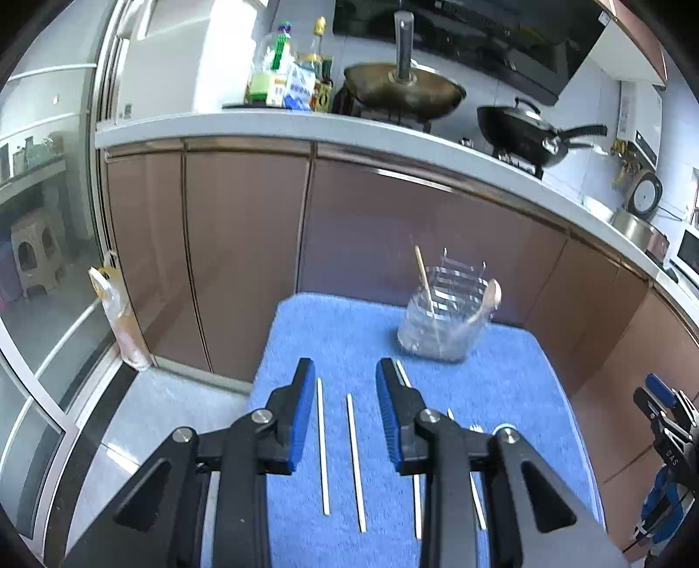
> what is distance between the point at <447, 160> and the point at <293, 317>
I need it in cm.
38.4 centimeters
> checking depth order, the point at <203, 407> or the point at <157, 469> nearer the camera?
the point at <157, 469>
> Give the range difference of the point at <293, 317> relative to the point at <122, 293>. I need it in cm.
-11.7 centimeters
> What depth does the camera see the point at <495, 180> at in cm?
38.9 centimeters
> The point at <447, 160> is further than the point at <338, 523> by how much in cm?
17.2 centimeters
